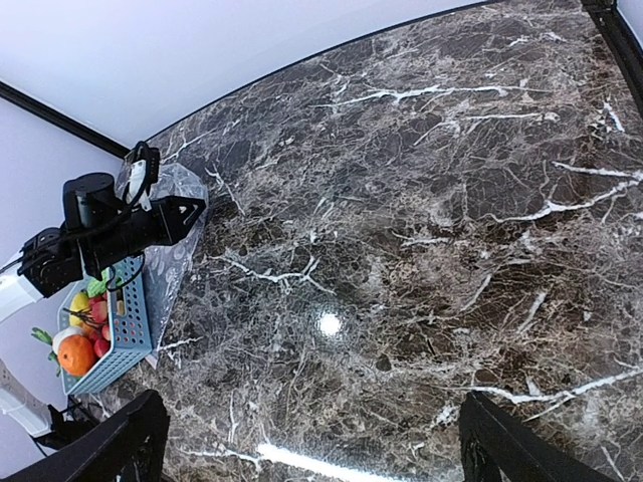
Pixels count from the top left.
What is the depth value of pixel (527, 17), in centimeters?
Its depth is about 32 centimeters.
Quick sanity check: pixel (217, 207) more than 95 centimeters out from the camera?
no
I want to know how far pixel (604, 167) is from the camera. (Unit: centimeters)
It's about 24 centimeters away.
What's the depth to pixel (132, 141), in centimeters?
Approximately 88 centimeters.
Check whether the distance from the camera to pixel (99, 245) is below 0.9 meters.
yes
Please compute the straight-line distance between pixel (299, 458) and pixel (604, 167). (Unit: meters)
About 0.43 meters apart.
